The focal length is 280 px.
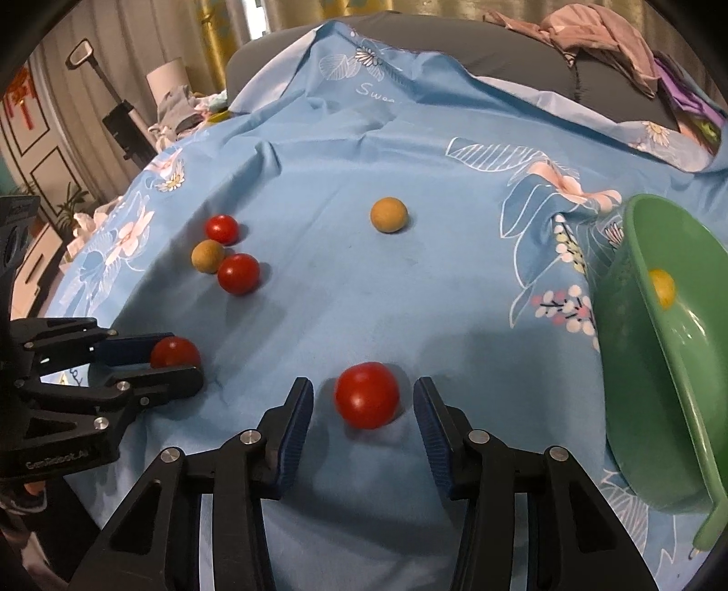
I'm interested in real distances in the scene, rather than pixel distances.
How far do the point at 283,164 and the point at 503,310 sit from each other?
258mm

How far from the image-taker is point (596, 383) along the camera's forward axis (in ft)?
0.28

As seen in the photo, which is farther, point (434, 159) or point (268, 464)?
point (434, 159)

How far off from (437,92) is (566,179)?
30.1 cm

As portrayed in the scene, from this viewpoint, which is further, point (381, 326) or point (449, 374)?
point (381, 326)

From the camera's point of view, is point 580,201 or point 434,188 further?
point 434,188

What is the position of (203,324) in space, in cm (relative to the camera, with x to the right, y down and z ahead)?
(-10.6, 0.8, 16.5)

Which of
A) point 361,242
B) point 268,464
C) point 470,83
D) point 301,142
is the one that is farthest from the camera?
point 470,83

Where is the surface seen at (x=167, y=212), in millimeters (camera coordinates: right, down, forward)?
(-227, -116, 252)

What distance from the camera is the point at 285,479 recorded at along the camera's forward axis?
0.07 m

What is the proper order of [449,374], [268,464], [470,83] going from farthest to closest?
[470,83] > [449,374] > [268,464]

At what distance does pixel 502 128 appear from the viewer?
30.2 centimetres

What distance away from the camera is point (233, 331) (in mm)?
160

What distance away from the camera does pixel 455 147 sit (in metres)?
0.21

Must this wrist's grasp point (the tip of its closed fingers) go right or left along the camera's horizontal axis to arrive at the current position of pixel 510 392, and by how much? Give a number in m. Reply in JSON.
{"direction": "right", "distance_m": 0.069}

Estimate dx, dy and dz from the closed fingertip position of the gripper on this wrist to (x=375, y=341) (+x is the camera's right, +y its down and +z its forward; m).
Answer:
(0.005, -0.021, 0.019)

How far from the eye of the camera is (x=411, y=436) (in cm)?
11.4

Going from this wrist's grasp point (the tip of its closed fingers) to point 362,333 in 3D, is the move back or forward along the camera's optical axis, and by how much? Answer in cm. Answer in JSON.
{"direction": "forward", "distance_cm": 2.2}

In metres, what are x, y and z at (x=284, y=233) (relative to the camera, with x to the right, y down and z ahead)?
(-0.061, -0.061, 0.207)

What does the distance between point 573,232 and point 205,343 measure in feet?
0.81

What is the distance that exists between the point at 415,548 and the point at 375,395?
0.229 feet

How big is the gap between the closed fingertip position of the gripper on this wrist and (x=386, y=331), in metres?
0.04

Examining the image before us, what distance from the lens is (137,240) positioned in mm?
236

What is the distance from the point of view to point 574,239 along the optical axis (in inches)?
5.28

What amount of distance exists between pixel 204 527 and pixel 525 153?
349 millimetres

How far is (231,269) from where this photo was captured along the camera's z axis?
163mm

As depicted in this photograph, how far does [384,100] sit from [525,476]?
0.54 metres
